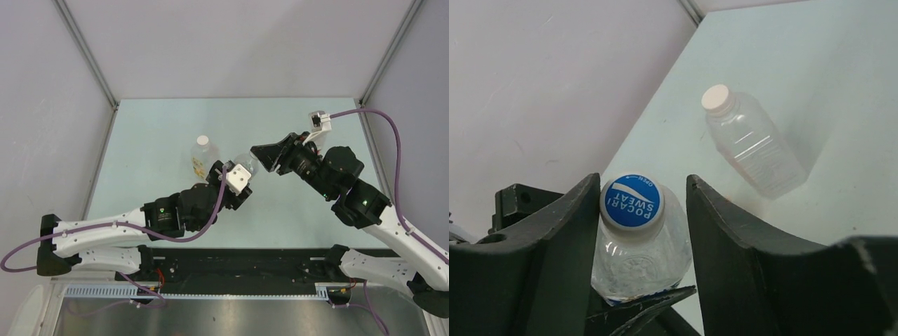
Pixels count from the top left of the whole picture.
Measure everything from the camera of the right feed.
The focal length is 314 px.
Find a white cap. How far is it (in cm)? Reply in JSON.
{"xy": [715, 97], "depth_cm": 39.2}
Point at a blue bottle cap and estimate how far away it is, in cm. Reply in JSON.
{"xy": [631, 201], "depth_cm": 14.9}
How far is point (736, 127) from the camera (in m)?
0.402
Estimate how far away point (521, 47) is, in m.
0.713
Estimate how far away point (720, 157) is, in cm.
63.0
